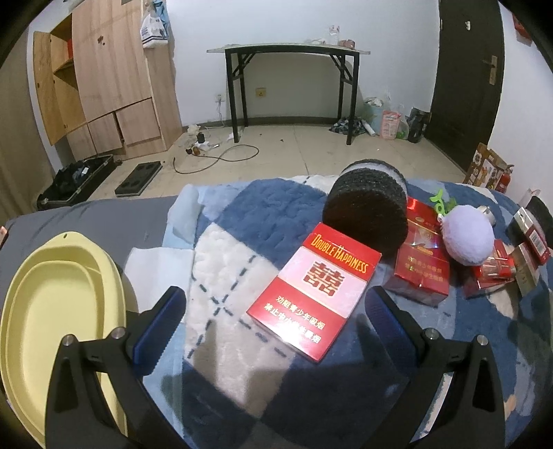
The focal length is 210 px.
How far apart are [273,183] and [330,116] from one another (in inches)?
76.89

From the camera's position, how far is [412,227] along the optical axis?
16.3 centimetres

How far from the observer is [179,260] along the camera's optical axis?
179 millimetres

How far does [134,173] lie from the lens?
119.7 centimetres

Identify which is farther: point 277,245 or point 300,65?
point 300,65

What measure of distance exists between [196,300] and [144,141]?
1708 millimetres

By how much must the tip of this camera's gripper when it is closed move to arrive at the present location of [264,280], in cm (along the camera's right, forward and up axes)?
(-0.9, 3.5, -0.6)

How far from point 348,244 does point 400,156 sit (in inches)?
69.29

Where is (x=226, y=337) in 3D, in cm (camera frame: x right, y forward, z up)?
(-3.6, 13.7, -7.8)

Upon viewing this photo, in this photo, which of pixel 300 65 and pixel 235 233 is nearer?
pixel 235 233

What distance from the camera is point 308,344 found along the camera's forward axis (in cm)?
11.2

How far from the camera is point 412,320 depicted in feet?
0.239

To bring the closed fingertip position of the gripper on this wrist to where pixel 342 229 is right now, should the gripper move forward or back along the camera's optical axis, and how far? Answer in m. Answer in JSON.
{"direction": "forward", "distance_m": 0.033}

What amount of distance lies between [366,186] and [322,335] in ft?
0.336

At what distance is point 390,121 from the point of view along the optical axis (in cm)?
160.6

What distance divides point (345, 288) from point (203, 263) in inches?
4.67

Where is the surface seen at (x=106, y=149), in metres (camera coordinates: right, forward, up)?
(-1.420, 1.280, 0.671)

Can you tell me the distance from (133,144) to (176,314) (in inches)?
70.98

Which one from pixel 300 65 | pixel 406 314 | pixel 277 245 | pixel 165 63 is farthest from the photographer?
pixel 300 65

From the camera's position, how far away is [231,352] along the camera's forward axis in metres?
0.130

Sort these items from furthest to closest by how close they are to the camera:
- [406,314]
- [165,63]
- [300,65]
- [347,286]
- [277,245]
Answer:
[300,65]
[165,63]
[277,245]
[347,286]
[406,314]

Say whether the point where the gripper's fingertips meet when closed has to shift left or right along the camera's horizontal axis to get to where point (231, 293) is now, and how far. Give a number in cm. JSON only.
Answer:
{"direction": "left", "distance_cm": 3.5}

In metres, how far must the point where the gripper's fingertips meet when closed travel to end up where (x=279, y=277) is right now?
0.012

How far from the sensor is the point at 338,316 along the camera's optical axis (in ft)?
0.399

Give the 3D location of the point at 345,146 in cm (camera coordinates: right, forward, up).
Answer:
(54.8, 154.1, 65.0)

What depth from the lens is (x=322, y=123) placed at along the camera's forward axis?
1.852 meters

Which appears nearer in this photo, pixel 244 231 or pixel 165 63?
pixel 244 231
